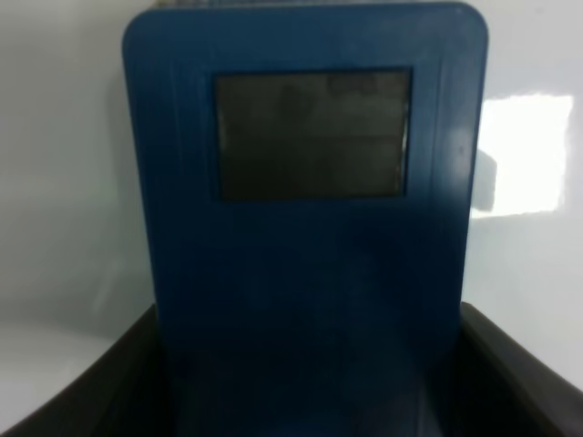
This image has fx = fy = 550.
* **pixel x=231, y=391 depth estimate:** 97 millimetres
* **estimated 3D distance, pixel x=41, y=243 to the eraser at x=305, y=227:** 72 millimetres
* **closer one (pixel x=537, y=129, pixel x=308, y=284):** pixel x=308, y=284
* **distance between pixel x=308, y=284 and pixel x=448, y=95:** 37 millimetres
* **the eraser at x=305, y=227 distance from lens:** 87 millimetres
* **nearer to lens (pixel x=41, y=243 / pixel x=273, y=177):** pixel x=273, y=177
